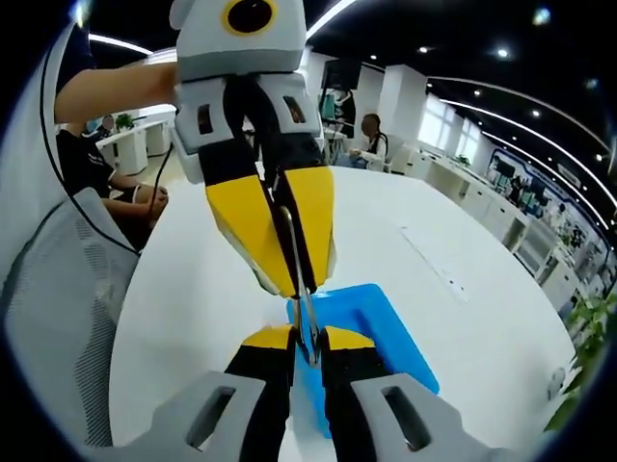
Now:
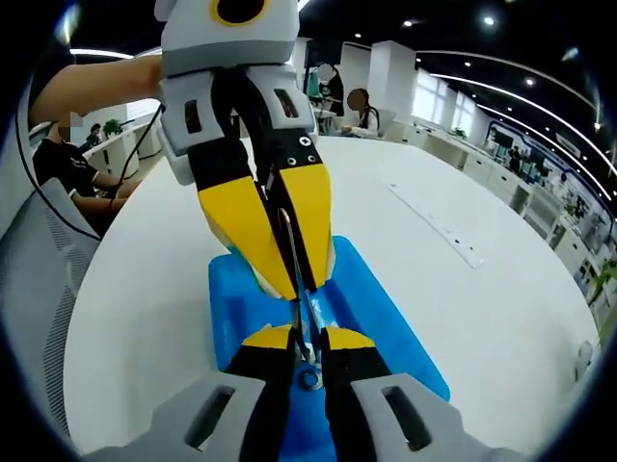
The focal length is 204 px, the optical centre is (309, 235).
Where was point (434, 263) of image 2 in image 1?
[430, 299]
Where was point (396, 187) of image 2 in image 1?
[404, 228]
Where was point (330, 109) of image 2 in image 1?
[341, 130]
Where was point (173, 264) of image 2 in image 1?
[228, 291]
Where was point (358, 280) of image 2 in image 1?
[380, 314]
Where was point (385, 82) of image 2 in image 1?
[395, 105]
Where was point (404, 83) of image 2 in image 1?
[413, 107]
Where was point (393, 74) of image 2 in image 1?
[404, 98]
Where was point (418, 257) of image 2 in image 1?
[418, 294]
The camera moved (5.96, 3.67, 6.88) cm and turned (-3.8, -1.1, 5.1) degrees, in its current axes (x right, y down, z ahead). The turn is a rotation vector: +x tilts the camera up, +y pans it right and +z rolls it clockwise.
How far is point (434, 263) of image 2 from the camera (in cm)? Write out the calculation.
In image 1: (430, 299)
Lens distortion: too large to triangulate
Depth by eye ≈ 24.4 cm
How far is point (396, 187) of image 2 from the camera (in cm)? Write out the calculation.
In image 1: (404, 228)
Lens distortion: too large to triangulate
Depth by eye ≈ 42.9 cm
